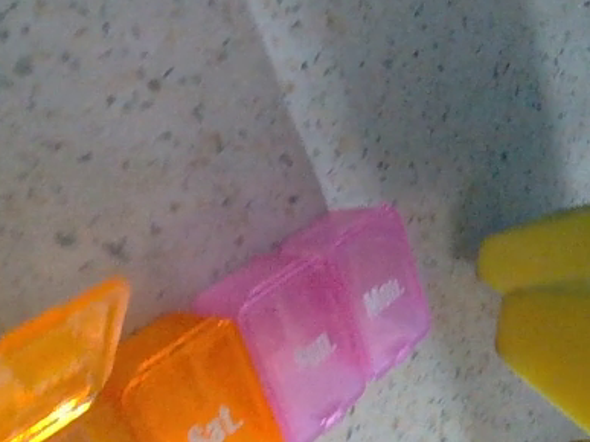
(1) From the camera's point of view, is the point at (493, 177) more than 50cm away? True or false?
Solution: false
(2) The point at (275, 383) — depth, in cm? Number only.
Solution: 12.7
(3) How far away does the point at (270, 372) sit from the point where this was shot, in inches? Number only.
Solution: 5.0
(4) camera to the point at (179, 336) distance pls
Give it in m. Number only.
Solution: 0.117
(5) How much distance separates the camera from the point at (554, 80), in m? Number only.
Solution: 0.261
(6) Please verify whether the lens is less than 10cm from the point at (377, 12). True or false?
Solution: false
